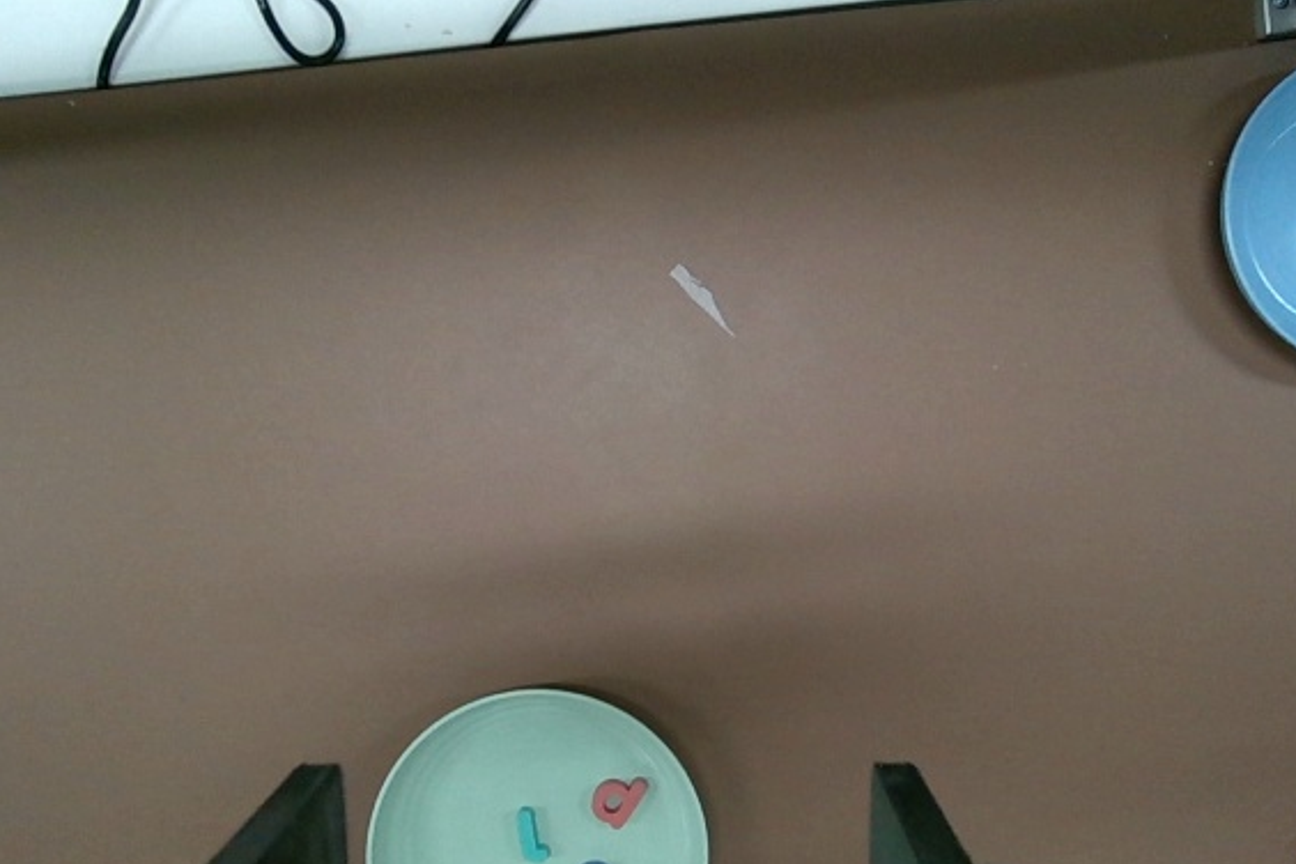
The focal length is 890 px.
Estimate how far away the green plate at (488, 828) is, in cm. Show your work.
Real span ≈ 19.6 cm
Edge pixels: (368, 838), (706, 838)
Apparent span = 706 − 368 = 338 px
Distance from the camera = focal length × real span ÷ apparent span = 890 × 19.6 ÷ 338 = 51.6 cm
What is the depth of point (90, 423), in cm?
53.0
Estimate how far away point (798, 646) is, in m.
0.544
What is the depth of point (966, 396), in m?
0.546
